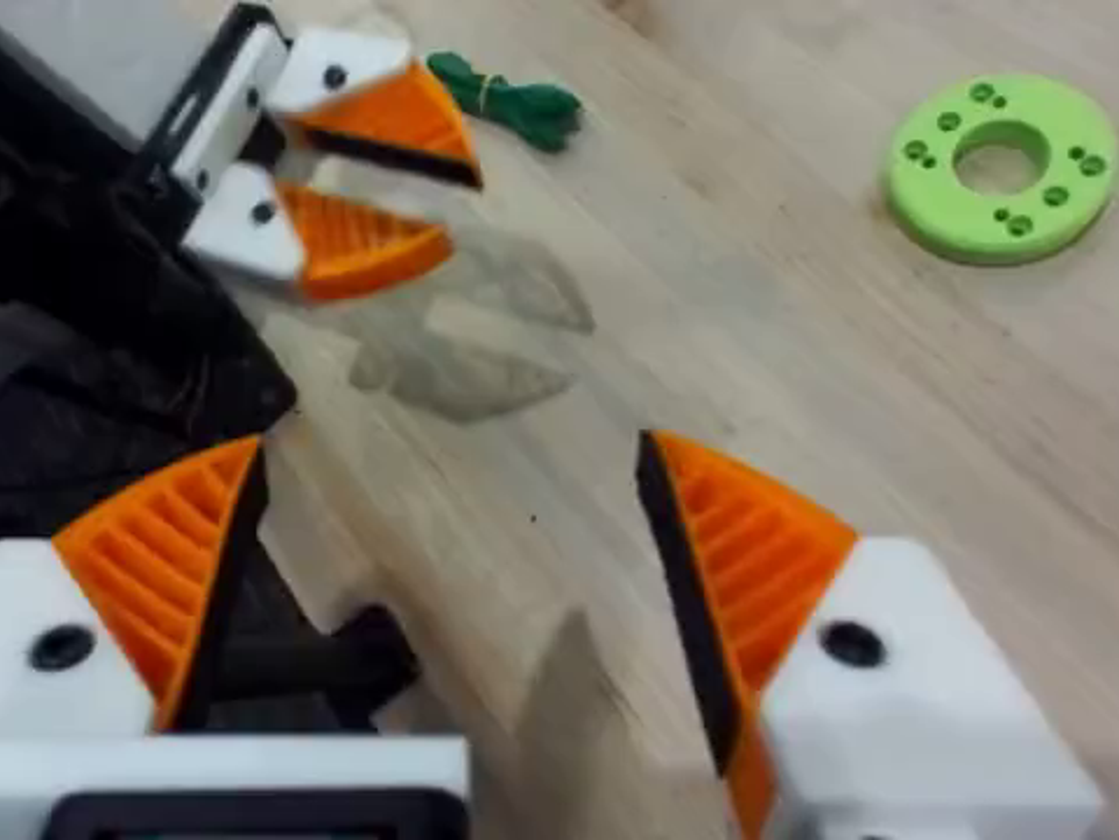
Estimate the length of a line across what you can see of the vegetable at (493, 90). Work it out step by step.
Real size ≈ 10.4 cm
Edge pixels: (425, 56), (577, 132)
Apparent size = √((577 − 425)² + (132 − 56)²) = 170 px
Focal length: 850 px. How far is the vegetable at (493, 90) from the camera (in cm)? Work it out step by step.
Distance = focal length × real size ÷ apparent size = 850 × 10.4 ÷ 170 = 52.0 cm
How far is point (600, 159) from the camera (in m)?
0.480
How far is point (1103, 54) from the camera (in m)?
0.399
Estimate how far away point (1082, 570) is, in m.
0.353
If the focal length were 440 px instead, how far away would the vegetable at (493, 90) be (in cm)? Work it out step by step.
Distance = focal length × real size ÷ apparent size = 440 × 10.4 ÷ 170 = 26.9 cm
